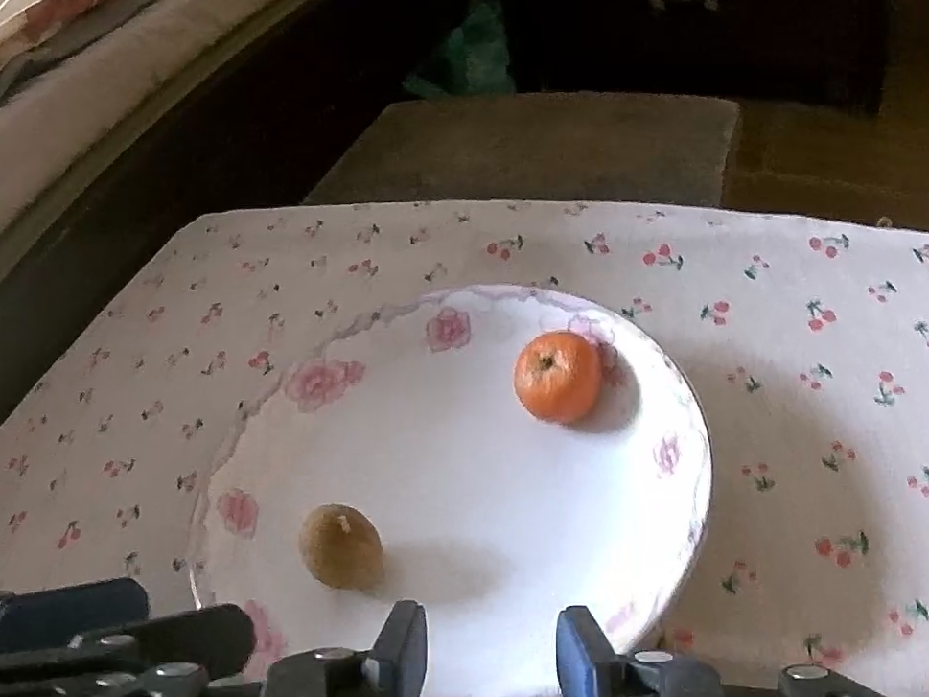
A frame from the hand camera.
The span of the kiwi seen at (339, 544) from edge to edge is 1.2 in.
